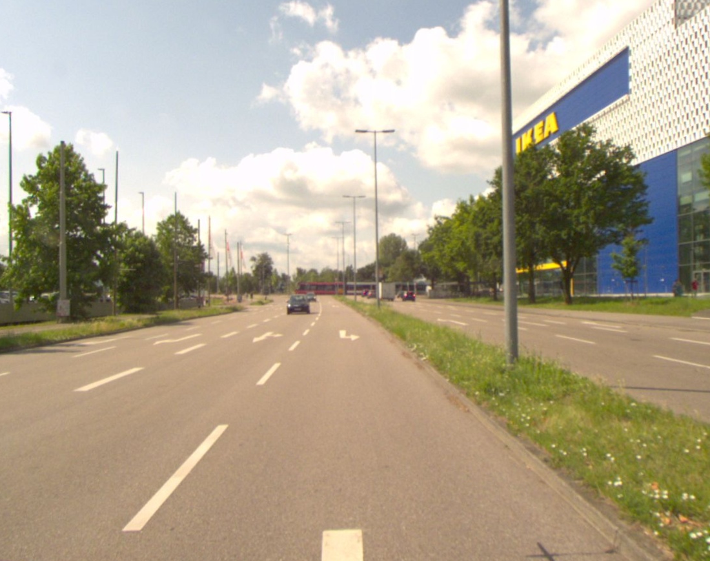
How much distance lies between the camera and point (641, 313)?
34831mm

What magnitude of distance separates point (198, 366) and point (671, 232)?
205 feet

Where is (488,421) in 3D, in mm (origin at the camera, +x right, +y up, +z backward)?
(1505, -1617, -6709)

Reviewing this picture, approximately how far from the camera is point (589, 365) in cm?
1230

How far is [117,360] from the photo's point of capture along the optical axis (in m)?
15.1

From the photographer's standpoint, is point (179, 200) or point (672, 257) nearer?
point (179, 200)

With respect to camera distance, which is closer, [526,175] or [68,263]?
[68,263]

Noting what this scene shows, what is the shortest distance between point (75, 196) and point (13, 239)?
455 centimetres

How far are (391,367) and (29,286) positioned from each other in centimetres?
2738

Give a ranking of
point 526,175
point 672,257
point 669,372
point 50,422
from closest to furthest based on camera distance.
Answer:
point 50,422 → point 669,372 → point 526,175 → point 672,257

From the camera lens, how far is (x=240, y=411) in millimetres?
8293

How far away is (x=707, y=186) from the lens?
112ft

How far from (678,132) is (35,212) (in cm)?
6005

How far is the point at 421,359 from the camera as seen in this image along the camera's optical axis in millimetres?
12234

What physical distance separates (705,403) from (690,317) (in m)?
24.8

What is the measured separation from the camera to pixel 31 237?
106 feet

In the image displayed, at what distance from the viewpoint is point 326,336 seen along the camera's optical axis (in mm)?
21624

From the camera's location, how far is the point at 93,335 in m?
23.3

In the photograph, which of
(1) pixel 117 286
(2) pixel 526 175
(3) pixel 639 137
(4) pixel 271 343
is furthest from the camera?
(3) pixel 639 137

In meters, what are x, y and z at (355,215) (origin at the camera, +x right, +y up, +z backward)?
(-0.06, 7.19, -66.35)

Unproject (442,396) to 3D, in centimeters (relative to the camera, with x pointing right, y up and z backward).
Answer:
(132, -179, -903)

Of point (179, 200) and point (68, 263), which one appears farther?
point (179, 200)

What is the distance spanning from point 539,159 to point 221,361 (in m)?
44.1
